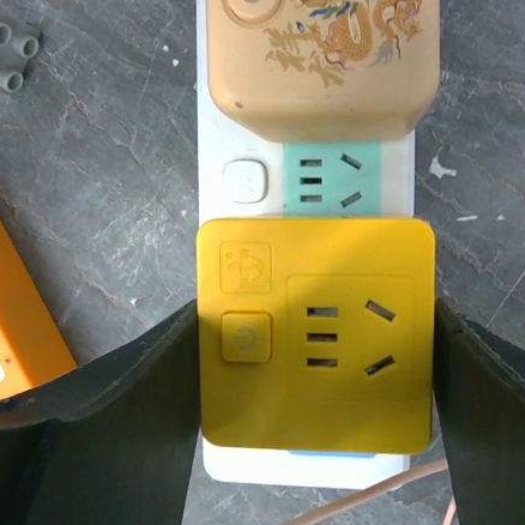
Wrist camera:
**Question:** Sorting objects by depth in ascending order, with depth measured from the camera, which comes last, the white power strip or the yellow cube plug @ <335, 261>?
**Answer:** the white power strip

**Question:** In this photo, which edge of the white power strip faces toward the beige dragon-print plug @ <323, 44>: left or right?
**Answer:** right

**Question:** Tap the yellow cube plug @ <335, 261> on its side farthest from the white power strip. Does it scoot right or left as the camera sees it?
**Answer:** left

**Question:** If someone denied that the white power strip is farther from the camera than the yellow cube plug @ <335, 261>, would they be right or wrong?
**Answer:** wrong

